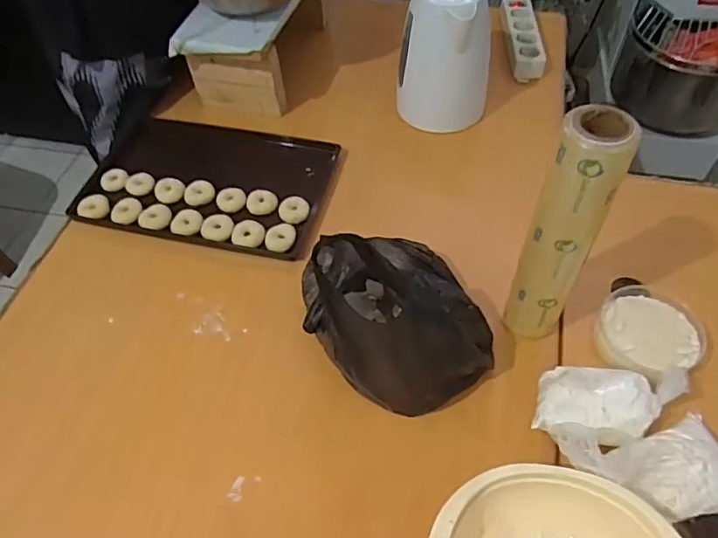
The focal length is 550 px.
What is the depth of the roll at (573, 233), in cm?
58.7
